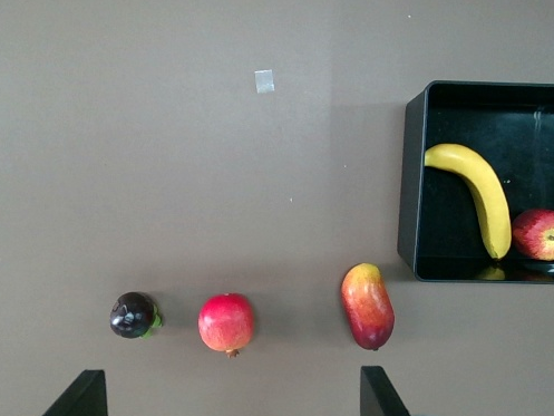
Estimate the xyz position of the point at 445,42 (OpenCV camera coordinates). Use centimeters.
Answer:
(23.0, -22.5, 59.8)

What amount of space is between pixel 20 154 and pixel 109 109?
0.469 feet

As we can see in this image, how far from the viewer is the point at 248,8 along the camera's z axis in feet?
1.912

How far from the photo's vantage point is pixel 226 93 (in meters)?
0.594

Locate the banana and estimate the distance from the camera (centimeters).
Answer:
[476,194], 59.7 centimeters

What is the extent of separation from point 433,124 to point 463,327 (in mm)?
301

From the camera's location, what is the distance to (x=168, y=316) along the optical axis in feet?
2.058

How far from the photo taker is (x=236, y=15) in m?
0.583

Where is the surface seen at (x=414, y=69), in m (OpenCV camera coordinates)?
(0.188, -0.190, 0.600)

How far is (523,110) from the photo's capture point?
0.613m

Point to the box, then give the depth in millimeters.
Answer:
[410,199], 556 millimeters

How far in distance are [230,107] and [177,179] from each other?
0.404 ft

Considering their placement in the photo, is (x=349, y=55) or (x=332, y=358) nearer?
(x=349, y=55)

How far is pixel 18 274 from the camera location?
2.012 ft

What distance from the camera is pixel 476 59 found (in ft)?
1.975

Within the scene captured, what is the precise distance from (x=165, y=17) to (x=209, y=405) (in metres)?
0.562

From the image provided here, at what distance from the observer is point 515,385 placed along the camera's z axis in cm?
65.6

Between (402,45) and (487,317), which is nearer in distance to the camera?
(402,45)

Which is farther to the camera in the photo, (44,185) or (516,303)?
(516,303)

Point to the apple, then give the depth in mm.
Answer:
[542,234], 567 mm
